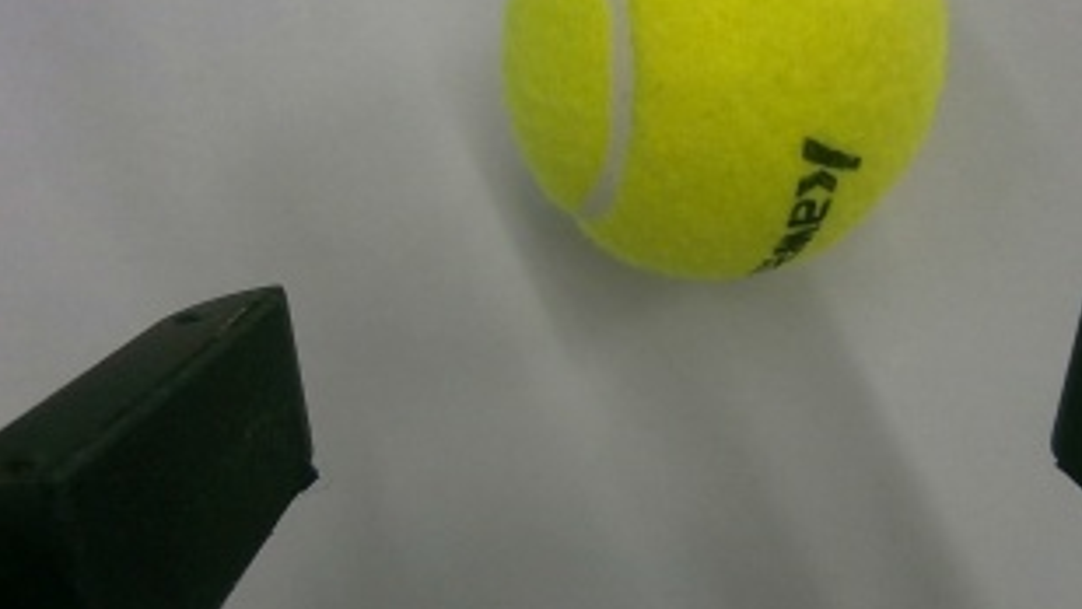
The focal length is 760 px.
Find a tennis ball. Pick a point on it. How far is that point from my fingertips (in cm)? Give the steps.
Where the fingertips would meet: at (685, 369), depth ≈ 11.2 cm
Tennis ball: at (726, 85), depth ≈ 9.2 cm
Ahead = object depth - fingertip depth = 9.2 - 11.2 = -2.0 cm
Right of the fingertips ≈ 0.3 cm
Down from the fingertips ≈ -3.5 cm
Total distance = √(ahead² + right² + down²) = √((-2.0)² + 0.3² + (-3.5)²) = 4.0 cm
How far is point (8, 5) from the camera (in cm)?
16.2
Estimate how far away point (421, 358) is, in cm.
14.9
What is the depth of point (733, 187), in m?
0.10
